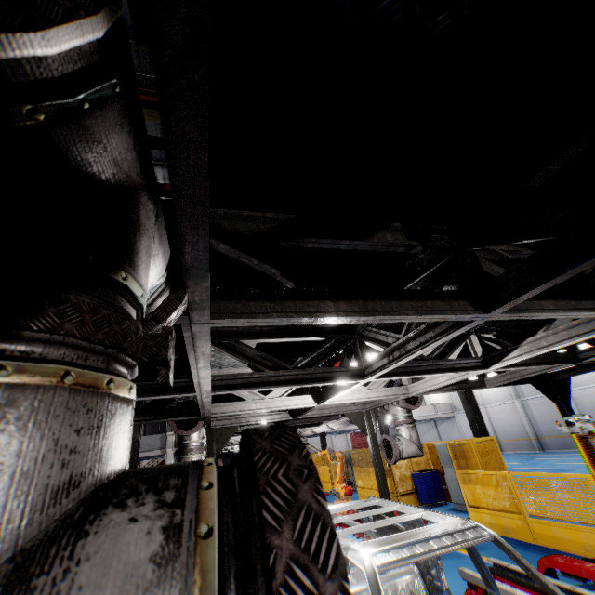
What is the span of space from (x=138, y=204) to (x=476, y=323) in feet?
7.78

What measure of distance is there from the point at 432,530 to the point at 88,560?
12.1 ft

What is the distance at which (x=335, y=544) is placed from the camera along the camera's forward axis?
14.8 inches

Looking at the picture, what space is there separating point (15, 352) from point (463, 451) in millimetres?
12147

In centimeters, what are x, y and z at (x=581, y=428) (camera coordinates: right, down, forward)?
(383, 176, 401)

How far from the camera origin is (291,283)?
1917 millimetres

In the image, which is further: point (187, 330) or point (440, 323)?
point (440, 323)

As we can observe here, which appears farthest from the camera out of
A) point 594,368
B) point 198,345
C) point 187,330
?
point 594,368

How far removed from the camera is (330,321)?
185cm

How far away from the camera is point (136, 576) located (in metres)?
0.37

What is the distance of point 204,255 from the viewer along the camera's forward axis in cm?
110

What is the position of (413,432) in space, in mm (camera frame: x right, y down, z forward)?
(2562, 2995, 6586)

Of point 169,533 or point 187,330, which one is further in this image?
point 187,330

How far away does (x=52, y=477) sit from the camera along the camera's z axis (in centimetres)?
43

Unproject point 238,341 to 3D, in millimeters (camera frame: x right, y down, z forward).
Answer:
(-724, 542, 3650)

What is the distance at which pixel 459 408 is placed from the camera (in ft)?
105

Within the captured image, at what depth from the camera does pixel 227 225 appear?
6.50 ft

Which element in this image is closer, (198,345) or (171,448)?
(198,345)

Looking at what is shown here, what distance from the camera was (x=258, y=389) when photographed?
3445mm

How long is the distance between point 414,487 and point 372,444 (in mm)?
7671

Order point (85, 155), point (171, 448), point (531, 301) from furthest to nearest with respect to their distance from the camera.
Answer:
point (171, 448)
point (531, 301)
point (85, 155)

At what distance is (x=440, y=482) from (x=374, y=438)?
24.5 feet
